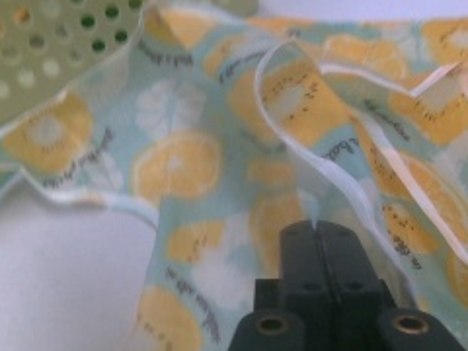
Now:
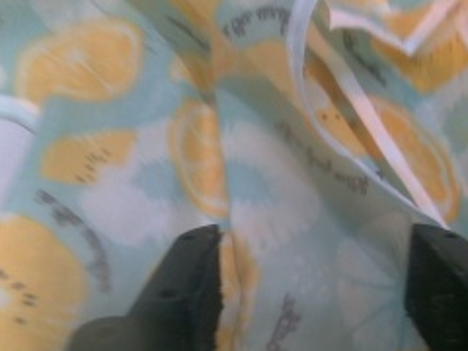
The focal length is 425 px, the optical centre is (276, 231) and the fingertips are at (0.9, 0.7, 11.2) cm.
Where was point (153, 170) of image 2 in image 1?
[240, 251]
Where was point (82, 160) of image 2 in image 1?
[191, 245]
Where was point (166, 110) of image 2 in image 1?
[245, 204]
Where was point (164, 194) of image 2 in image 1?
[250, 269]
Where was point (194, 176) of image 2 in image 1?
[270, 254]
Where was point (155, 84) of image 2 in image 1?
[234, 184]
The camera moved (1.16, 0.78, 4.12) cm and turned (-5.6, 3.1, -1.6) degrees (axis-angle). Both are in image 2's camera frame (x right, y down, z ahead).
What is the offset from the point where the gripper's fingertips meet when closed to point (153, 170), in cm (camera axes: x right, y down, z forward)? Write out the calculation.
Same point in image 1: (240, 251)
Lens distortion: small
Corrected for the turn = (240, 251) rotated by (5.6, -3.1, 1.6) degrees = (217, 208)
Shift in x = 217 - 153 = 64 px
Pixels from centre = 217 - 276 = -59 px
Depth = (focal length × move right - pixels from centre × move ahead) / shift = (425 × 1.16 - (-59) × 4.12) / 64 = (493 - (-243.08)) / 64 = 736.08 / 64 = 11.5 cm
Right of the camera = (x - centre x) × depth / focal length = (153 - 276) × 11.5 / 425 = -3.3 cm
Down from the camera = (y - centre y) × depth / focal length = (170 - 231) × 11.5 / 425 = -1.7 cm
Offset = (right, down, depth) - fingertips = (-3.3, -1.7, 11.5) - (0.9, 0.7, 11.2) = (-4.2, -2.4, 0.3) cm
Between the fingers? no
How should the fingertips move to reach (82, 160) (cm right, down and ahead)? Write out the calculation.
Same point in image 1: (191, 245)
Lens distortion: small
Corrected for the turn = (191, 245) rotated by (5.6, -3.1, 1.6) degrees = (167, 201)
Shift in x = 167 - 82 = 85 px
Pixels from centre = 167 - 276 = -109 px
Depth = (focal length × move right - pixels from centre × move ahead) / shift = (425 × 1.16 - (-109) × 4.12) / 85 = (493 - (-449.08)) / 85 = 942.08 / 85 = 11.1 cm
Right of the camera = (x - centre x) × depth / focal length = (82 - 276) × 11.1 / 425 = -5.1 cm
Down from the camera = (y - centre y) × depth / focal length = (160 - 231) × 11.1 / 425 = -1.9 cm
Offset = (right, down, depth) - fingertips = (-5.1, -1.9, 11.1) - (0.9, 0.7, 11.2) = (-6.0, -2.6, -0.1) cm
Between the fingers? no
